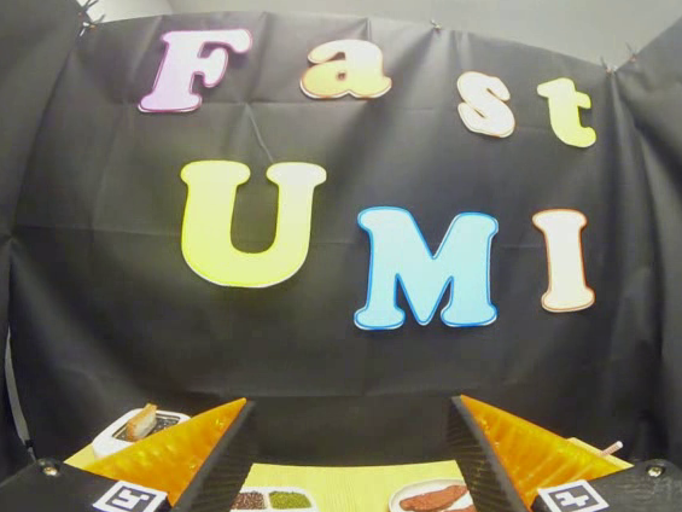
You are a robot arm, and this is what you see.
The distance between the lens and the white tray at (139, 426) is 48 cm.
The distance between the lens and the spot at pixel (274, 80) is 87 cm.
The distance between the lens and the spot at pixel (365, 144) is 84 cm.
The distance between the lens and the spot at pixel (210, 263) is 75 cm.
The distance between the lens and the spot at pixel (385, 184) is 83 cm.
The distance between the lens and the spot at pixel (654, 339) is 77 cm.
